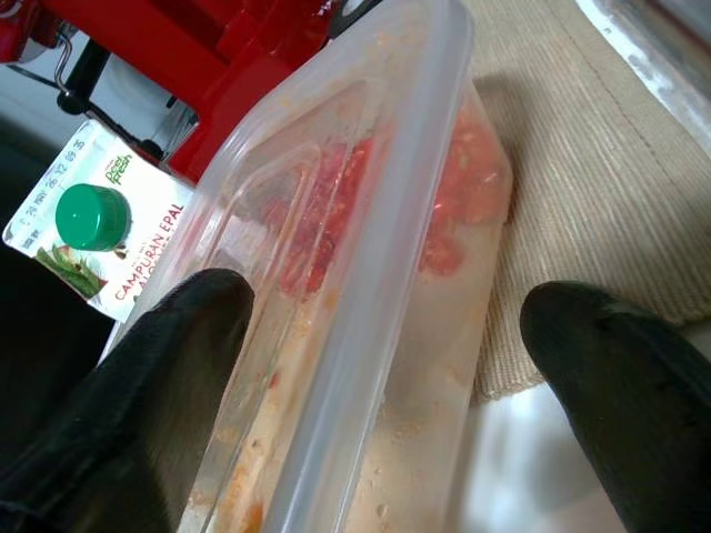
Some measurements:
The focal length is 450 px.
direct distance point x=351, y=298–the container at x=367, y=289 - 3mm.
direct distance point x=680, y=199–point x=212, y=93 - 374mm.
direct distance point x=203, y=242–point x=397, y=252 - 129mm.
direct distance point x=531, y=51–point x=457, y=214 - 81mm.
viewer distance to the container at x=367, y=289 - 74mm.
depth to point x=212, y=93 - 391mm.
